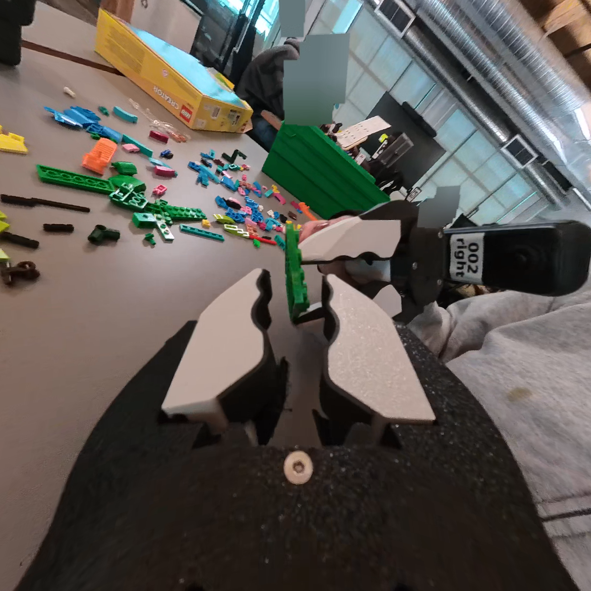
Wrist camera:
The camera is separated from the grey table near (96, 319) by 15.0 cm.
The camera is separated from the spot at pixel (500, 126) by 466.3 cm.
Between the spot at pixel (562, 166) and the spot at pixel (86, 243), the greater distance from the camera belongs to the spot at pixel (562, 166).
